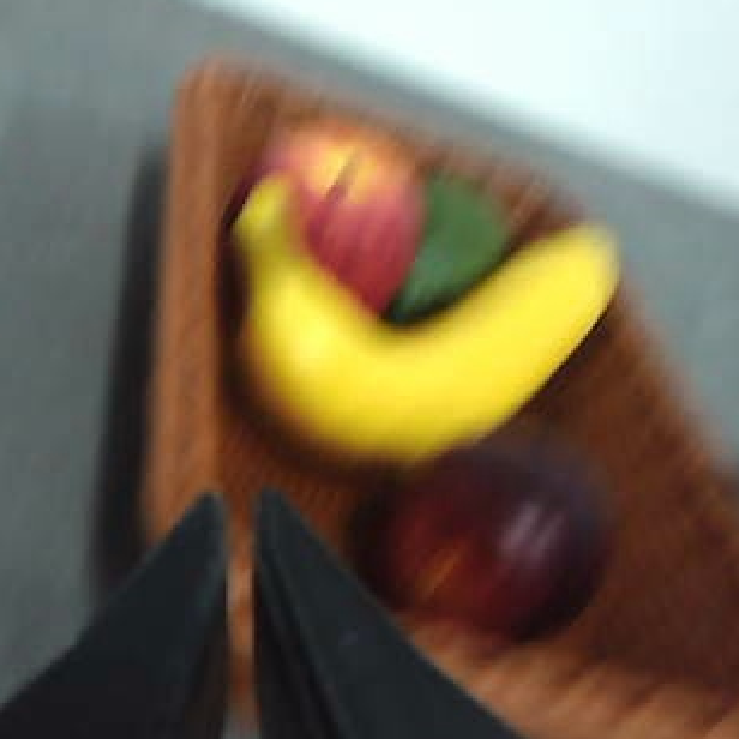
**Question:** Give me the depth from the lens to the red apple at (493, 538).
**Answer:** 0.291m

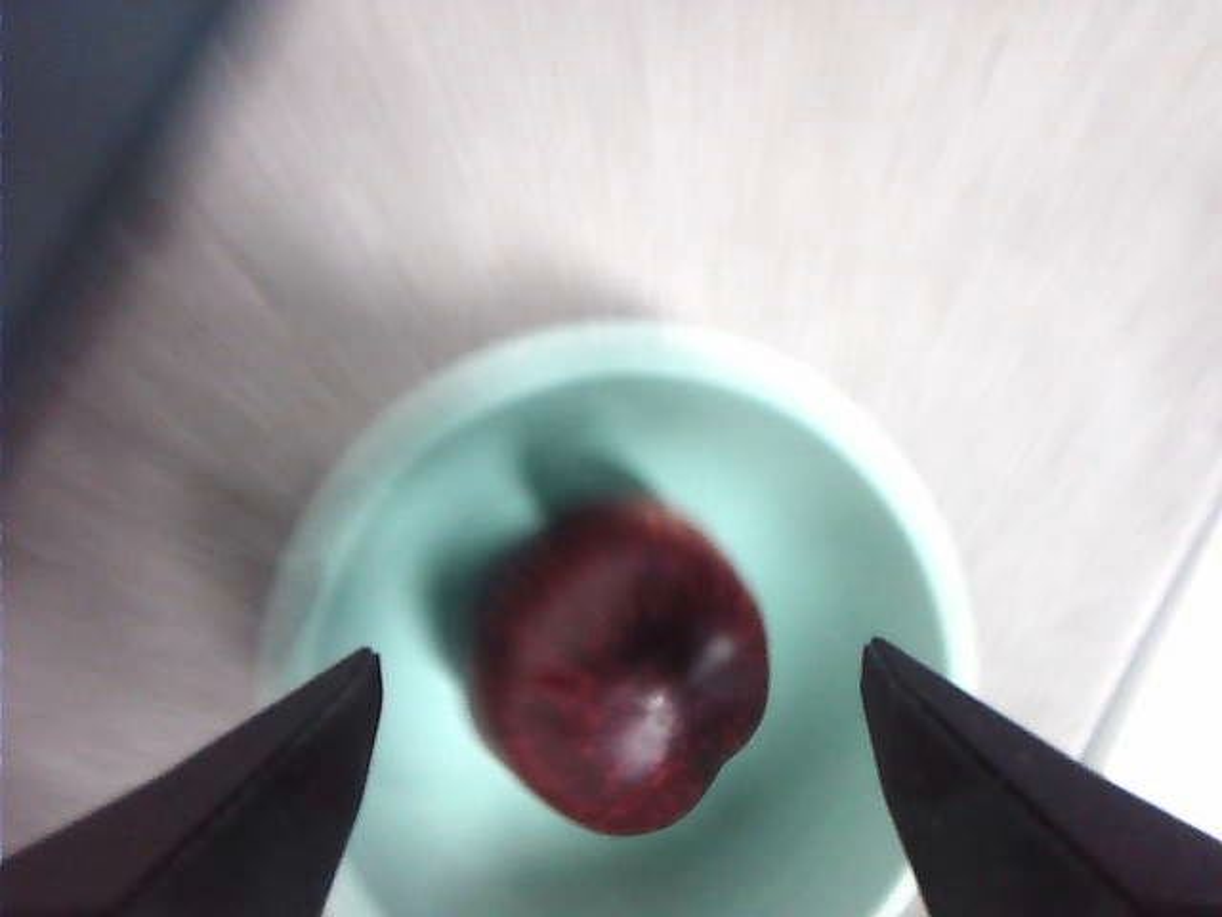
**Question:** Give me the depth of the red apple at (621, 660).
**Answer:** 0.141m

